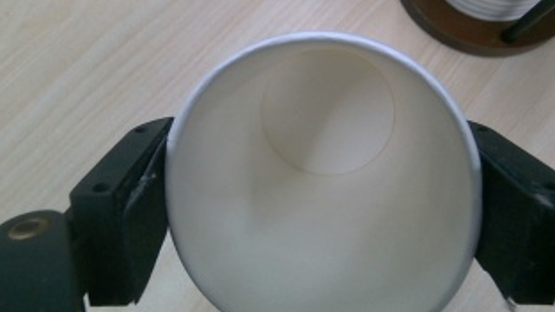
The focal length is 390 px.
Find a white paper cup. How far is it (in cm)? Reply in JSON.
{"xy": [323, 178], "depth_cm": 13.2}
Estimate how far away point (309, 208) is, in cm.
11.7
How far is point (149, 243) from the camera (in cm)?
7.8
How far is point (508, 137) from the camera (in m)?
0.207
